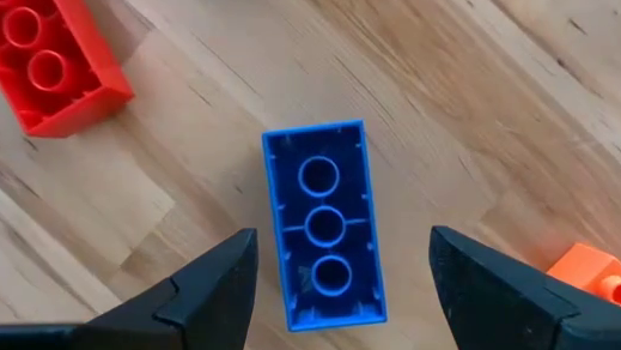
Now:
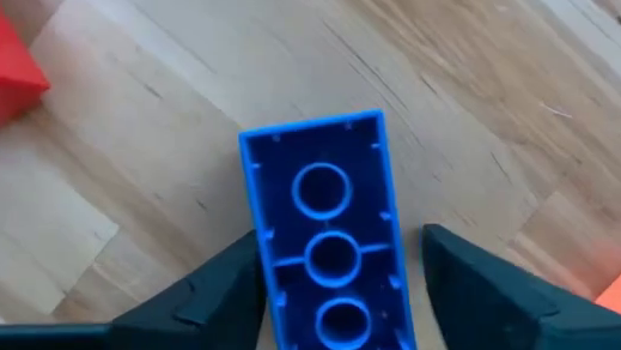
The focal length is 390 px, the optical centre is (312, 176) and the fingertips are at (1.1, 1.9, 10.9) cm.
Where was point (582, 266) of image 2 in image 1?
[530, 250]
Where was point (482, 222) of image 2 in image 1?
[452, 212]
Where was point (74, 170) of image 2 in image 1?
[145, 158]
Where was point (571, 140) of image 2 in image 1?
[521, 152]
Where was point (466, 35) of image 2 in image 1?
[442, 70]
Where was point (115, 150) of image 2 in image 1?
[176, 144]
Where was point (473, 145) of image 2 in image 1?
[445, 151]
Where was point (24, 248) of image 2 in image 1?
[105, 215]
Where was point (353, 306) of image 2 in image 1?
[339, 262]
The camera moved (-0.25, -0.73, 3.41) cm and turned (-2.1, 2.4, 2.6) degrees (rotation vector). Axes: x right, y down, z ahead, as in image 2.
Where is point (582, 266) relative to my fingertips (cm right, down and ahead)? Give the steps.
Match in image 1: (530, 250)
Lens distortion: small
Without the rotation = (530, 250) rotated by (2.1, -2.4, -2.6) degrees = (511, 225)
Shift in x = 511 - 582 = -71 px
Pixels from centre = 511 - 312 = 199 px
Depth = (focal length * move right - pixels from centre * move ahead) / shift = (390 * (-0.25) - 199 * 3.41) / (-71) = (-97.5 - 678.59) / (-71) = -776.09 / (-71) = 10.9 cm
Right of the camera = (x - centre x) * depth / focal length = (582 - 312) * 10.9 / 390 = 7.5 cm
Down from the camera = (y - centre y) * depth / focal length = (266 - 176) * 10.9 / 390 = 2.5 cm
From the fingertips = (right, down, depth) - fingertips = (7.5, 2.5, 10.9) - (1.1, 1.9, 10.9) = (6.4, 0.6, 0.0) cm
Between the fingers? no
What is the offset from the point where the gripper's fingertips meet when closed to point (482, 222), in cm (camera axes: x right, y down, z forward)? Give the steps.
Match in image 1: (452, 212)
Lens distortion: small
Without the rotation = (452, 212) rotated by (2.1, -2.4, -2.6) degrees = (435, 191)
Shift in x = 435 - 482 = -47 px
Pixels from centre = 435 - 312 = 123 px
Depth = (focal length * move right - pixels from centre * move ahead) / shift = (390 * (-0.25) - 123 * 3.41) / (-47) = (-97.5 - 419.43) / (-47) = -516.93 / (-47) = 11.0 cm
Right of the camera = (x - centre x) * depth / focal length = (482 - 312) * 11.0 / 390 = 4.8 cm
Down from the camera = (y - centre y) * depth / focal length = (222 - 176) * 11.0 / 390 = 1.3 cm
From the fingertips = (right, down, depth) - fingertips = (4.8, 1.3, 11.0) - (1.1, 1.9, 10.9) = (3.7, -0.6, 0.1) cm
Between the fingers? maybe
